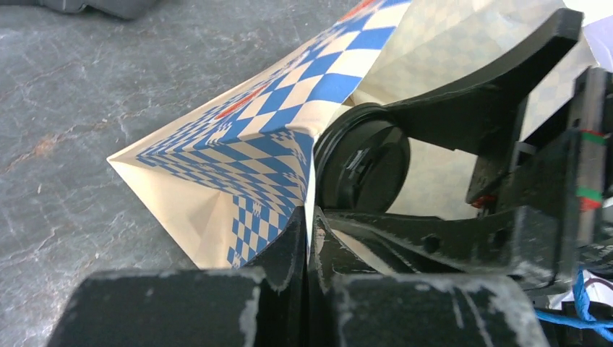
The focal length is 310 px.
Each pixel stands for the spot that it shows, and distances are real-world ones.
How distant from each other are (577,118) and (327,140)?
0.113 m

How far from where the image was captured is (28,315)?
0.776 ft

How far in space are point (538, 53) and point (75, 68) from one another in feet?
1.190

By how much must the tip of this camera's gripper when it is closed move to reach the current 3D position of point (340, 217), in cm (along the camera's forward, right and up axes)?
(3.4, 1.9, -0.7)

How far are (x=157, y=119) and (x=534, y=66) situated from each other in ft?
1.029

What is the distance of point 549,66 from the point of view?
0.473 feet

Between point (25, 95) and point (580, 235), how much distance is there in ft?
1.261

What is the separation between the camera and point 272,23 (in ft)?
1.381

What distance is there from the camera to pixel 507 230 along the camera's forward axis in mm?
101

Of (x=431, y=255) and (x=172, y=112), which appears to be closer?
(x=431, y=255)

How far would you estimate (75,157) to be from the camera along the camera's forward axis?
27.5 cm

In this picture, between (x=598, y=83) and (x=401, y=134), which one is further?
(x=401, y=134)

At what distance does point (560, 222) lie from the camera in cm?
9.7

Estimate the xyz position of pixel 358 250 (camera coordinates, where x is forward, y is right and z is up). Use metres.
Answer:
(0.194, 0.029, -0.047)

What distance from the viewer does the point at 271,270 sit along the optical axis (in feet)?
0.250

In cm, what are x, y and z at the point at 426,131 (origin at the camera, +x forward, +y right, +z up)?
(21.2, 7.8, 2.9)

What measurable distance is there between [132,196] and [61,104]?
0.103 meters

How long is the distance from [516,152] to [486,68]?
0.050 metres

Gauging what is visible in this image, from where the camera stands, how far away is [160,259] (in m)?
0.289

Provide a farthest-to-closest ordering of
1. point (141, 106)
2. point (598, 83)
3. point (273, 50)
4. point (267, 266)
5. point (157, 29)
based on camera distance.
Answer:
point (273, 50) > point (157, 29) > point (141, 106) > point (598, 83) > point (267, 266)

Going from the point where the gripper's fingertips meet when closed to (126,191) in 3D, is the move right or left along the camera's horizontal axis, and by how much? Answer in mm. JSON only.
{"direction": "left", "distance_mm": 170}

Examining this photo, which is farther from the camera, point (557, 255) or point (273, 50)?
point (273, 50)

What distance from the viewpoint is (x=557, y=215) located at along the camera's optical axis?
0.327 feet

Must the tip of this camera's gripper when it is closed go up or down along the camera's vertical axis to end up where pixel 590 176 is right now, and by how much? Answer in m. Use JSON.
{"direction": "up", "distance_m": 0.018}

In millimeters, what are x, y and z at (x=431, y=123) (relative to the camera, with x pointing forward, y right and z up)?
(204, 78, 34)

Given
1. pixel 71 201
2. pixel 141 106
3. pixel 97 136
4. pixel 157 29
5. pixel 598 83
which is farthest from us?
pixel 157 29

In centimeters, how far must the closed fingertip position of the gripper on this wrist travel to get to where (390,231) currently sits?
4.2
